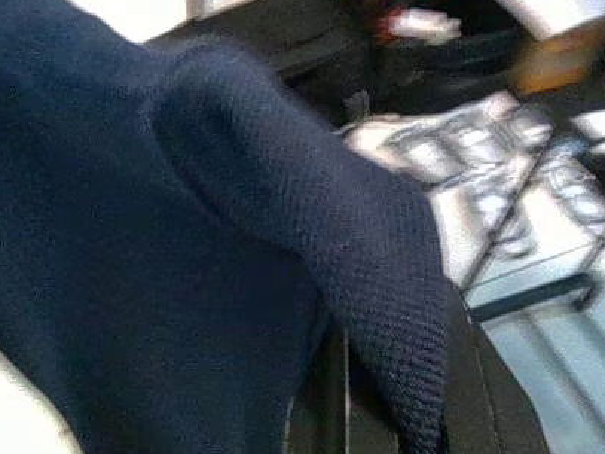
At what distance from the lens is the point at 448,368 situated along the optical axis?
71 mm

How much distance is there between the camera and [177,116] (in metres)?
0.089

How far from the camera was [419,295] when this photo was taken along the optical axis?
0.072 meters

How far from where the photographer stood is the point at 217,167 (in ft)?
0.294

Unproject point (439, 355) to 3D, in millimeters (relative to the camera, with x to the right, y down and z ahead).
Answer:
(16, 15, 70)

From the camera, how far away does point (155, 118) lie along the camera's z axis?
92mm

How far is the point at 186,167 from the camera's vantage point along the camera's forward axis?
0.308 ft

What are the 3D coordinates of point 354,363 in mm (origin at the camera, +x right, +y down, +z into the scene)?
(6, 16, 71)

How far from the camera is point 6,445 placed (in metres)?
0.976

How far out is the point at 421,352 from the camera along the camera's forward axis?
0.070 m

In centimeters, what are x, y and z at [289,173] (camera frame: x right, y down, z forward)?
(-0.2, -0.7, 7.7)

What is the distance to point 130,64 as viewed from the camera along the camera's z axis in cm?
10.2
